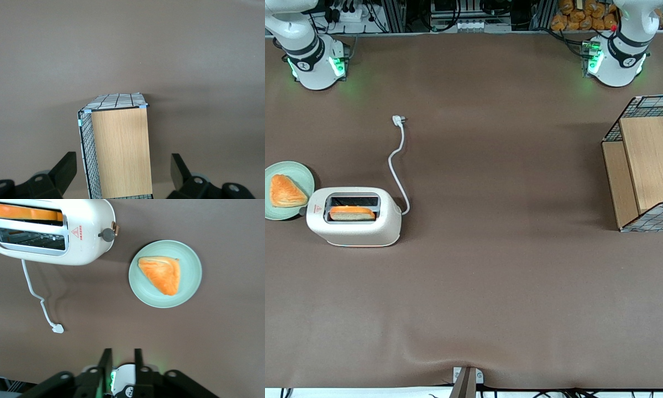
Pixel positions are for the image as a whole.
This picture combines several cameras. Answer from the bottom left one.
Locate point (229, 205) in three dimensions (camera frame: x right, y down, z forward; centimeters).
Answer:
(22.4, -21.9, 37.2)

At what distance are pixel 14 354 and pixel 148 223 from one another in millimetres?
773

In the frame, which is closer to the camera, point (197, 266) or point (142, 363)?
point (142, 363)

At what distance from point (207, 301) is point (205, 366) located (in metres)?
0.29

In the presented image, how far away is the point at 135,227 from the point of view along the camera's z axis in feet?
1.36

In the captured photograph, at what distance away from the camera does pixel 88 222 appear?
0.27 metres

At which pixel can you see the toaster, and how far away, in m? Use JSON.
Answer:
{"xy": [82, 240], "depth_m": 0.282}

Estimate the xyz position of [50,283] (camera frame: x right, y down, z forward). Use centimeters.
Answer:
(-27.2, -5.0, 51.4)

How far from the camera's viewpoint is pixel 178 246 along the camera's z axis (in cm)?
41.4

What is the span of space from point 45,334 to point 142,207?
1.867ft

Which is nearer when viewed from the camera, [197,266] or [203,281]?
[197,266]

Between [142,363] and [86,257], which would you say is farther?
[86,257]

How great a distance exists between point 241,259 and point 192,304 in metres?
0.18

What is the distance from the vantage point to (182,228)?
40.4cm

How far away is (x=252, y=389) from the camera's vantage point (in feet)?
2.15

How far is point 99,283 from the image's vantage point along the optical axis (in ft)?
1.63

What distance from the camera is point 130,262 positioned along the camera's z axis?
458 millimetres

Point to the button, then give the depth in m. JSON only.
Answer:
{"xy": [108, 234], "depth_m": 0.292}

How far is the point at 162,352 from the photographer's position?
606 mm
